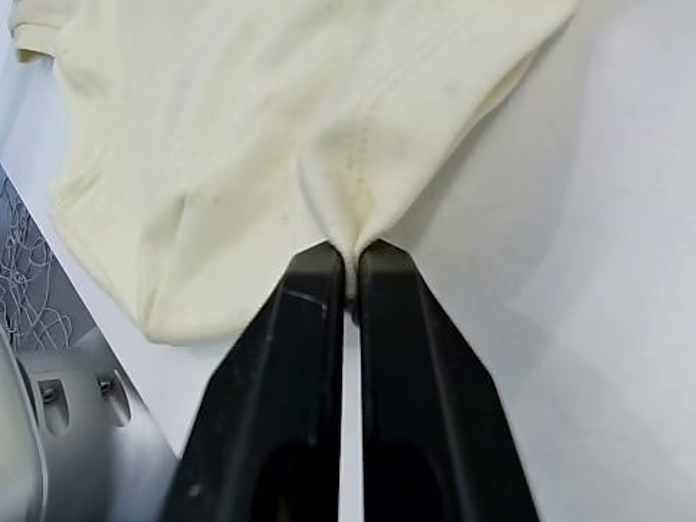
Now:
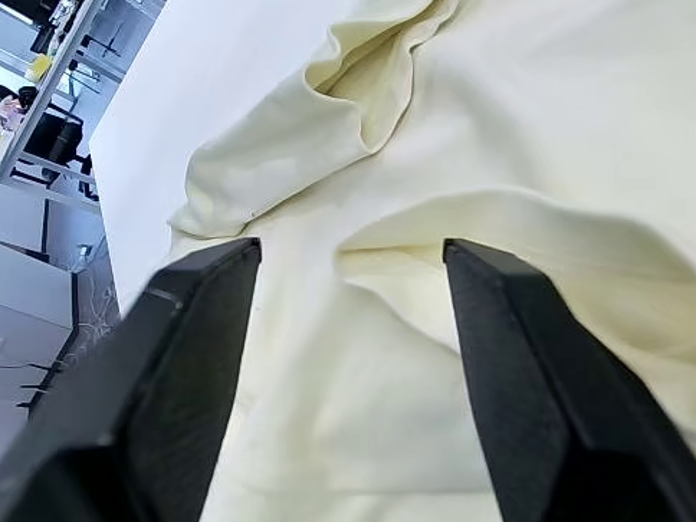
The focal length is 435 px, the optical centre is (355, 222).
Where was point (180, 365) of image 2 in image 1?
on the gripper
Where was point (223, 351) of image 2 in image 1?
on the gripper
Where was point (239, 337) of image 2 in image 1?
on the gripper
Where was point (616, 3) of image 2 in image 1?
out of view
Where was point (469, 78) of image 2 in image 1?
out of view
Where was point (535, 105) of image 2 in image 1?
out of view
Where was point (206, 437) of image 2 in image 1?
on the gripper
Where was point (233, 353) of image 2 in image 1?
on the gripper
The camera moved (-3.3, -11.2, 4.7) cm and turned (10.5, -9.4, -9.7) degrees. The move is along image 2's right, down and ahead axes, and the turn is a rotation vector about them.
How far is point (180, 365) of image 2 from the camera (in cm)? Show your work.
In image 1: it moves with the camera, so can't triangulate
Depth by eye: about 6.3 cm
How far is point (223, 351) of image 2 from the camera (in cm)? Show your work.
In image 1: it moves with the camera, so can't triangulate
Depth by eye: about 8.0 cm
